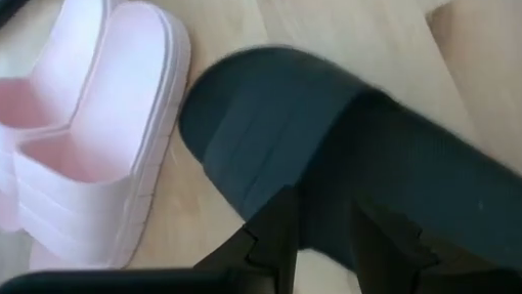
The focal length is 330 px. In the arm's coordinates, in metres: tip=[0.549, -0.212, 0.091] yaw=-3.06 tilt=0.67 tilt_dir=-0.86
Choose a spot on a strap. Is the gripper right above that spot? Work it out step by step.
Strap: at (270, 112)
Where the gripper would land: (379, 204)
Error right in the image ~ -0.040 m
Error up in the image ~ 0.045 m
Image right, in the arm's axes = (cos(yaw), sin(yaw)) = (cos(-3.06), sin(-3.06)) = (-0.997, -0.082)
Image up, in the arm's axes = (-sin(yaw), cos(yaw)) = (0.082, -0.997)
Move = error right * image right + error up * image up = -0.040 * (-0.997, -0.082) + 0.045 * (0.082, -0.997) = (0.044, -0.042) m
Goal = tip + move = (0.549, -0.212) + (0.044, -0.042) = (0.593, -0.254) m
Length of the move = sqrt(0.044**2 + (-0.042)**2) = 0.061 m
Lined up (within 0.02 m)? 0.061 >= 0.02, so no
